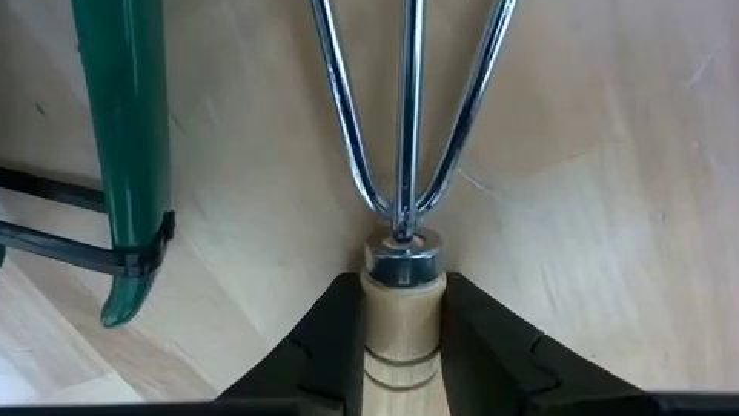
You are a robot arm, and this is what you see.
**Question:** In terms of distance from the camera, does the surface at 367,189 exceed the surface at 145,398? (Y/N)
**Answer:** N

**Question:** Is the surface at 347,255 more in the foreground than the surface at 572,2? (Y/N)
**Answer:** N

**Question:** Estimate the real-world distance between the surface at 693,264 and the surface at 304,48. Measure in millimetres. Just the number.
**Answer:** 83

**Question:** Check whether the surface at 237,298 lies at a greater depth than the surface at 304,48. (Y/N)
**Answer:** Y

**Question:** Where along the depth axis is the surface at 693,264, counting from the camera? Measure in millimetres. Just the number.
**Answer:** 96

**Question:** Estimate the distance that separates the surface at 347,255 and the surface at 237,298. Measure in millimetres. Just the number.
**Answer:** 28

